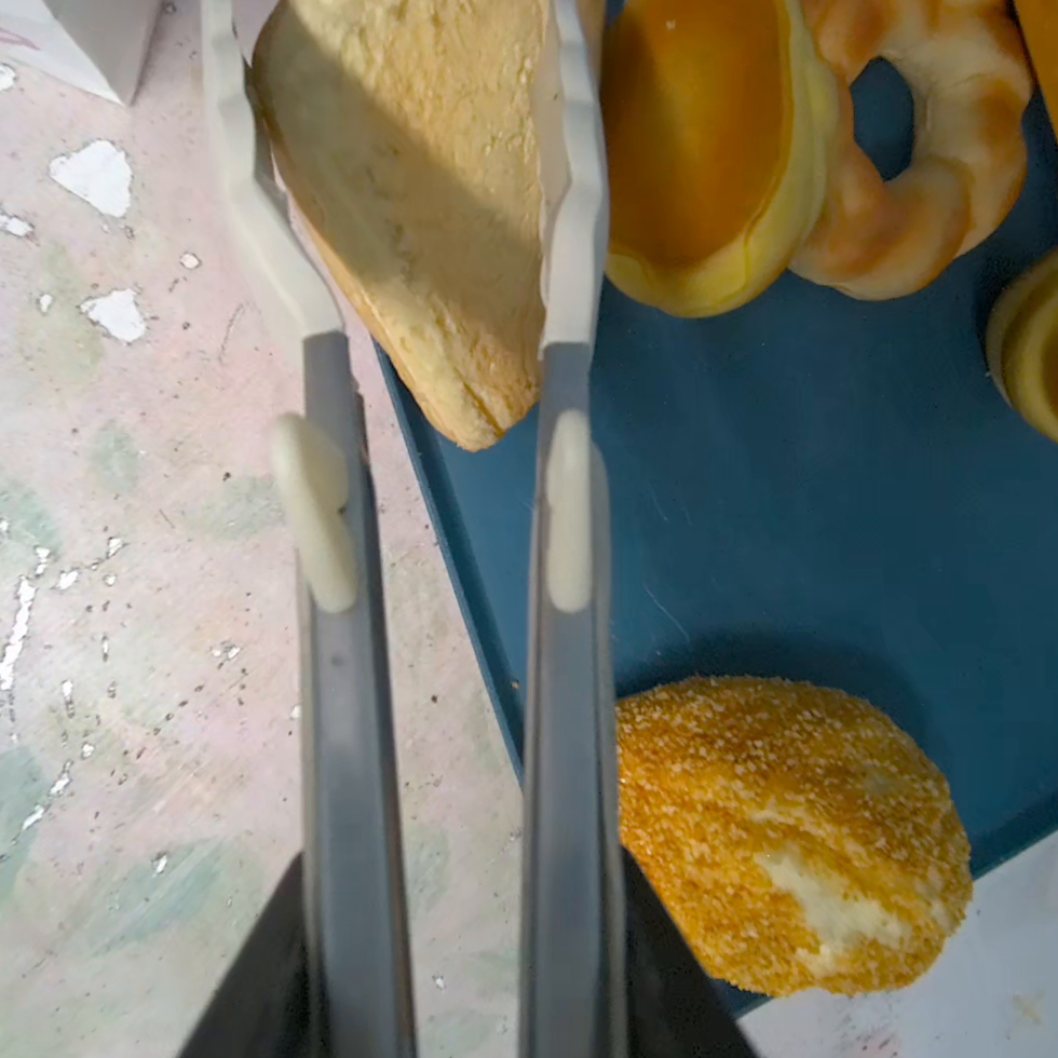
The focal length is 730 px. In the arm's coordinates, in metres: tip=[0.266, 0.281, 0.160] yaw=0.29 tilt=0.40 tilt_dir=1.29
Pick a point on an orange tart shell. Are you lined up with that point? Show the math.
Orange tart shell: pixel (709, 125)
Spot straight below the gripper: (340, 572)
Offset right in the picture ≈ 0.085 m
Offset up in the picture ≈ 0.117 m
Picture right, in the arm's axes = (cos(yaw), sin(yaw)) = (cos(0.29), sin(0.29)) = (0.958, 0.286)
Picture up, in the arm's axes = (-sin(yaw), cos(yaw)) = (-0.286, 0.958)
Move = offset right * picture right + offset up * picture up = 0.085 * (0.958, 0.286) + 0.117 * (-0.286, 0.958) = (0.048, 0.136) m
New position = tip + move = (0.266, 0.281) + (0.048, 0.136) = (0.314, 0.417) m
Distance to move = sqrt(0.048^2 + 0.136^2) = 0.144 m
Lined up (within 0.02 m)? 0.144 >= 0.02, so no
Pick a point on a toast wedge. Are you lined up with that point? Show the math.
Toast wedge: pixel (429, 125)
Spot straight below the gripper: (340, 572)
Offset right in the picture ≈ 0.010 m
Offset up in the picture ≈ 0.103 m
Picture right, in the arm's axes = (cos(yaw), sin(yaw)) = (cos(0.29), sin(0.29)) = (0.958, 0.286)
Picture up, in the arm's axes = (-sin(yaw), cos(yaw)) = (-0.286, 0.958)
Move = offset right * picture right + offset up * picture up = 0.010 * (0.958, 0.286) + 0.103 * (-0.286, 0.958) = (-0.020, 0.102) m
New position = tip + move = (0.266, 0.281) + (-0.020, 0.102) = (0.246, 0.383) m
Distance to move = sqrt((-0.020)^2 + 0.102^2) = 0.104 m
Lined up (within 0.02 m)? 0.104 >= 0.02, so no
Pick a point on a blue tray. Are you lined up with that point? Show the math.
Blue tray: pixel (855, 519)
Spot straight below the gripper: (340, 572)
Offset right in the picture ≈ 0.189 m
Offset up in the picture ≈ 0.009 m
Picture right, in the arm's axes = (cos(yaw), sin(yaw)) = (cos(0.29), sin(0.29)) = (0.958, 0.286)
Picture up, in the arm's axes = (-sin(yaw), cos(yaw)) = (-0.286, 0.958)
Move = offset right * picture right + offset up * picture up = 0.189 * (0.958, 0.286) + 0.009 * (-0.286, 0.958) = (0.178, 0.063) m
New position = tip + move = (0.266, 0.281) + (0.178, 0.063) = (0.444, 0.344) m
Distance to move = sqrt(0.178^2 + 0.063^2) = 0.189 m
Lined up (within 0.02 m)? 0.189 >= 0.02, so no
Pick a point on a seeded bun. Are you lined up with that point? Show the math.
Seeded bun: pixel (787, 832)
Spot straight below the gripper: (340, 572)
Offset right in the picture ≈ 0.127 m
Offset up in the picture ≈ -0.069 m
Picture right, in the arm's axes = (cos(yaw), sin(yaw)) = (cos(0.29), sin(0.29)) = (0.958, 0.286)
Picture up, in the arm's axes = (-sin(yaw), cos(yaw)) = (-0.286, 0.958)
Move = offset right * picture right + offset up * picture up = 0.127 * (0.958, 0.286) + (-0.069) * (-0.286, 0.958) = (0.141, -0.030) m
New position = tip + move = (0.266, 0.281) + (0.141, -0.030) = (0.407, 0.251) m
Distance to move = sqrt(0.141^2 + (-0.030)^2) = 0.144 m
Lined up (within 0.02 m)? 0.144 >= 0.02, so no
